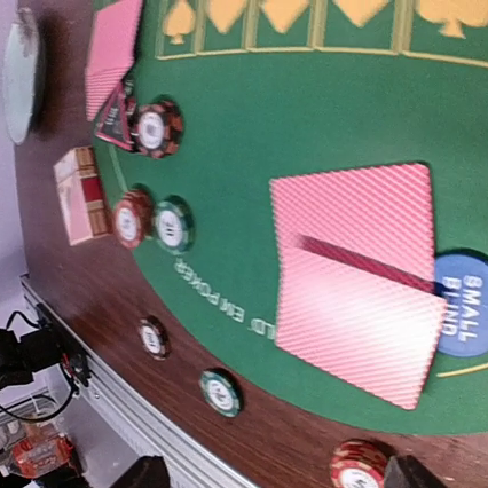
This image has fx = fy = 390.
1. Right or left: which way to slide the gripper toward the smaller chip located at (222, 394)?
left
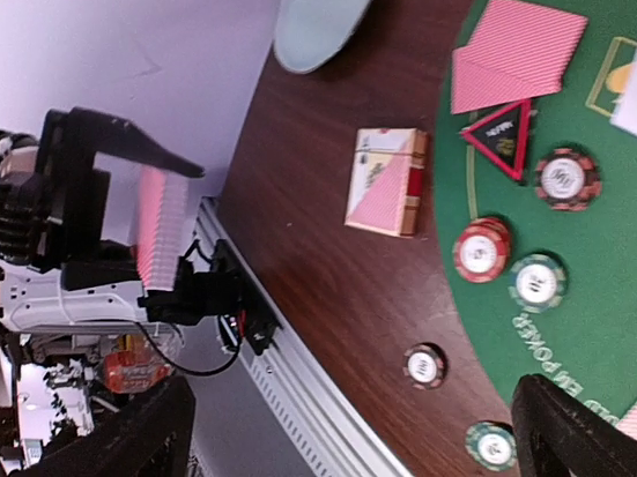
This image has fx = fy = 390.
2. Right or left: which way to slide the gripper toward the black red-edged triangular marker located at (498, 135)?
right
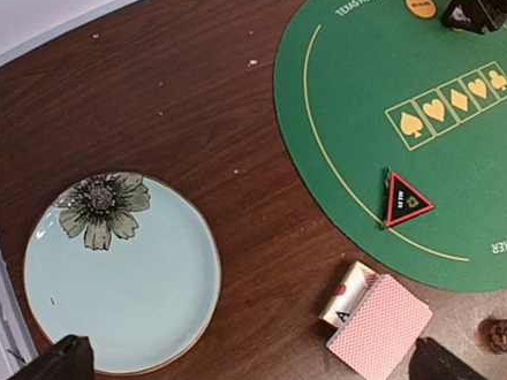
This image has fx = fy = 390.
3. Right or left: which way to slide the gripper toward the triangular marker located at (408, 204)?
right
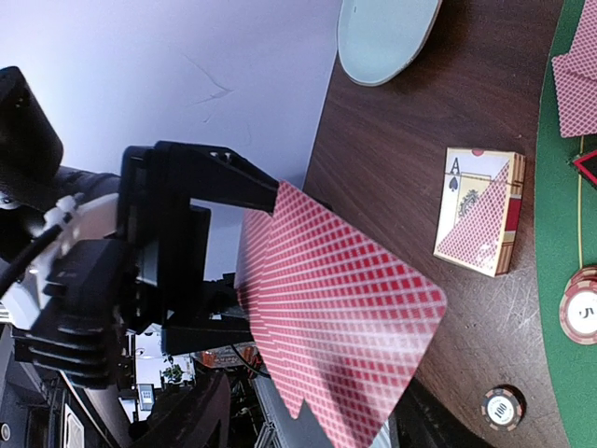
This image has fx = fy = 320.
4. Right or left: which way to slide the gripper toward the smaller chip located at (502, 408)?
right
